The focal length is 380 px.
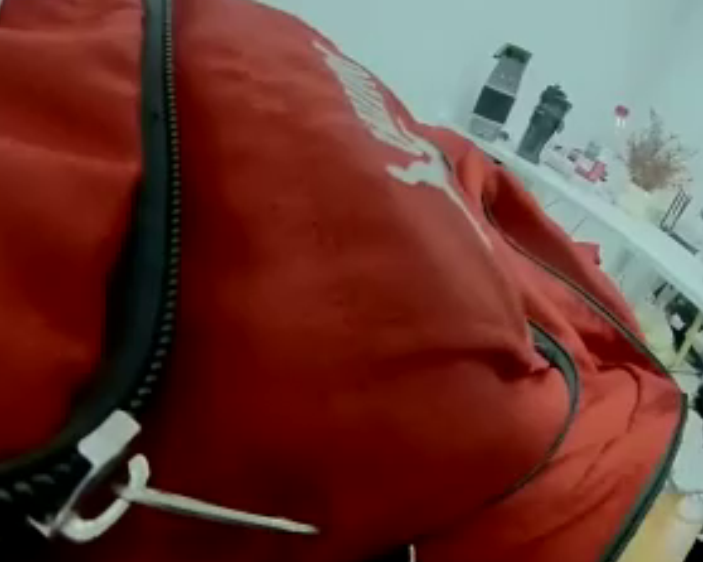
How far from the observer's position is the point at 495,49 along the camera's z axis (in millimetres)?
972

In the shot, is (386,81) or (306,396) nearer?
(306,396)

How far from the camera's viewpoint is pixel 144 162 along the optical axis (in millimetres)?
86

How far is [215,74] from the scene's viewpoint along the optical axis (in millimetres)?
92

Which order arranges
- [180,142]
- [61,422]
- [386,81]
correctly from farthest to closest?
[386,81]
[180,142]
[61,422]

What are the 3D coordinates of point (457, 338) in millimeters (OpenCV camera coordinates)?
(23, 12, 81)

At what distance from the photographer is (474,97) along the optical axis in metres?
1.04

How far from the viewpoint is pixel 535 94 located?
1110 millimetres

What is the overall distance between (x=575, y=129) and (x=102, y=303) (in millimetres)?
1565

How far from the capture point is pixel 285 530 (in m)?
0.07

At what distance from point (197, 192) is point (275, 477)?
0.07 metres

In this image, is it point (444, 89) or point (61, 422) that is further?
point (444, 89)

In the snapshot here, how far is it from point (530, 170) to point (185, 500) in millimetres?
917

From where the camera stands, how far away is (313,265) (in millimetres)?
76

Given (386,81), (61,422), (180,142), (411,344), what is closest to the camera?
(61,422)

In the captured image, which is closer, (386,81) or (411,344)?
(411,344)

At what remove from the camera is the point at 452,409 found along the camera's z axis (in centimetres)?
8.2

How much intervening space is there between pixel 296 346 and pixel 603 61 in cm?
155.7

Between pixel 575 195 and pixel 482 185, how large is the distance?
0.59 metres

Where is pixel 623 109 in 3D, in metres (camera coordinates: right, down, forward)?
(0.601, -0.431, 0.762)

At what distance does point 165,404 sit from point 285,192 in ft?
0.16

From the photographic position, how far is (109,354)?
0.07 m

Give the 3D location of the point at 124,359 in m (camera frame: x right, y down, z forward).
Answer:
(-0.043, 0.013, 0.067)
